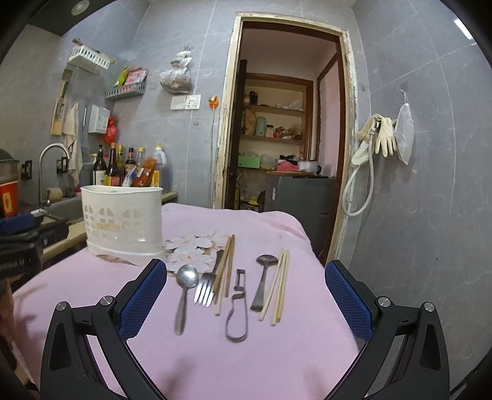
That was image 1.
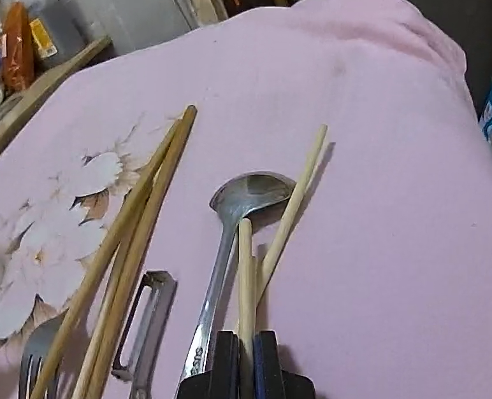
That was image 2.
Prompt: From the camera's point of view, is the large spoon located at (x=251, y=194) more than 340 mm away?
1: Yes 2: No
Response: 2

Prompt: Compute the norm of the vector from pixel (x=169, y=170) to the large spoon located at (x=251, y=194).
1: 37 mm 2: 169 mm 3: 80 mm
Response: 3

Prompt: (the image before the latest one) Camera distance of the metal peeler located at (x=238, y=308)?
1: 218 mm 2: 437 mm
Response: 1

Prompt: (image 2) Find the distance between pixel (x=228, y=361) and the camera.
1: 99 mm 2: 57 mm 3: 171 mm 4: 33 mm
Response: 1

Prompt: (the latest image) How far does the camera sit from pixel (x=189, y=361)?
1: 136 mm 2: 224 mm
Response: 1

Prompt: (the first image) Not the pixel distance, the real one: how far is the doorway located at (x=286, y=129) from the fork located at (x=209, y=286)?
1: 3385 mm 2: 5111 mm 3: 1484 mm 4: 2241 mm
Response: 4

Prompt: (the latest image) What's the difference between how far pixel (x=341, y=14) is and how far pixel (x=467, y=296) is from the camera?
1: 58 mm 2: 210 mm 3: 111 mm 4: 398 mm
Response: 2

